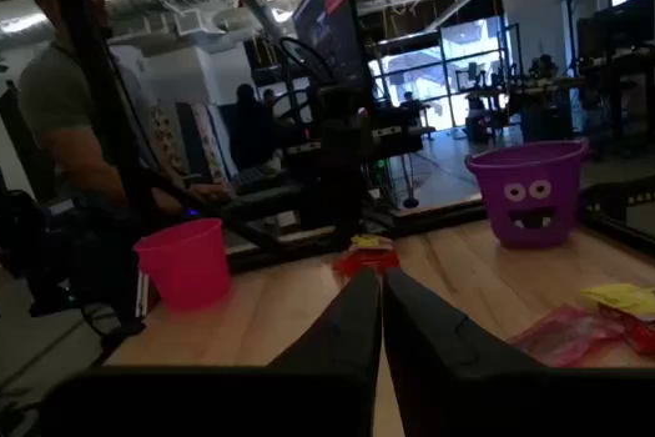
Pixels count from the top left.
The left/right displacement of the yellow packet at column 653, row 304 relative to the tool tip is 277 mm to the right.
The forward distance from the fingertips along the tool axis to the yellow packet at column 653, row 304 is 225 mm.
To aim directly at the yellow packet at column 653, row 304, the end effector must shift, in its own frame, down.
